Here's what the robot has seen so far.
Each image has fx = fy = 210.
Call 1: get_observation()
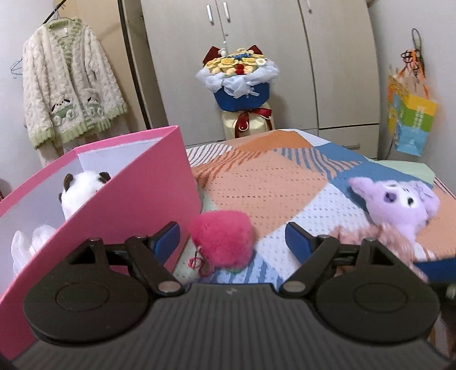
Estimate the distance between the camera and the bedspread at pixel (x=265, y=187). The depth is 26.0 centimeters.
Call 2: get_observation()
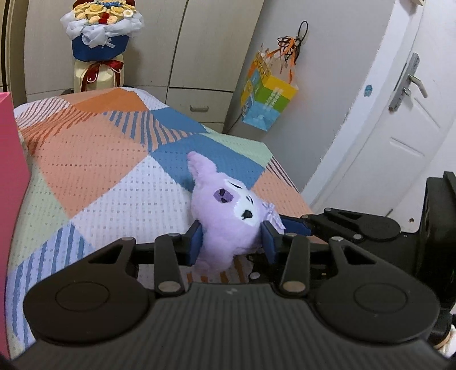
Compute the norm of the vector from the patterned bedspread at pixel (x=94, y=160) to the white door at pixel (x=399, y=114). Just about 81.3 centimeters.
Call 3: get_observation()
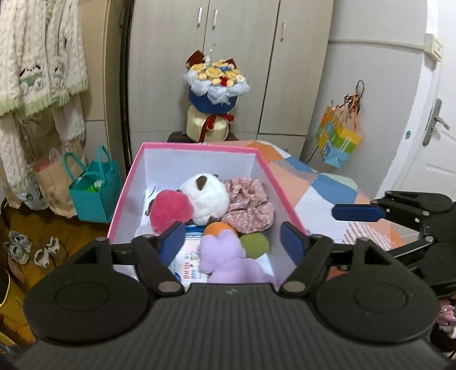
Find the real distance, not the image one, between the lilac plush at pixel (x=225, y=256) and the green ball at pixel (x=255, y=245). They're about 6.8 centimeters apart.
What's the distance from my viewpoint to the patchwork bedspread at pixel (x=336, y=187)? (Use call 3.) The camera is 50.5 centimeters from the patchwork bedspread at pixel (x=336, y=187).
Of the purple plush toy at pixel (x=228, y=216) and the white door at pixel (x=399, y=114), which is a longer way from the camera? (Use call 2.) The white door is farther.
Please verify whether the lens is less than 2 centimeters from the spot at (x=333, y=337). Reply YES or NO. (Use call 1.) NO
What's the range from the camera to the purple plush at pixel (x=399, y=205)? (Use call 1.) Its depth is about 14.7 centimeters.
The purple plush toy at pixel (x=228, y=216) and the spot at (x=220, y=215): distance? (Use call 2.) The distance is about 0.5 centimeters.
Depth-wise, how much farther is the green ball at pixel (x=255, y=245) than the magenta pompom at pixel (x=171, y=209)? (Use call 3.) By about 4.2 centimeters.
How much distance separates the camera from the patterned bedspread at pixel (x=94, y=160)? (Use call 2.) Estimated at 21.3 centimeters.
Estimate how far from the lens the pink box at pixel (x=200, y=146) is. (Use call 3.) Looks like 35.6 centimeters.
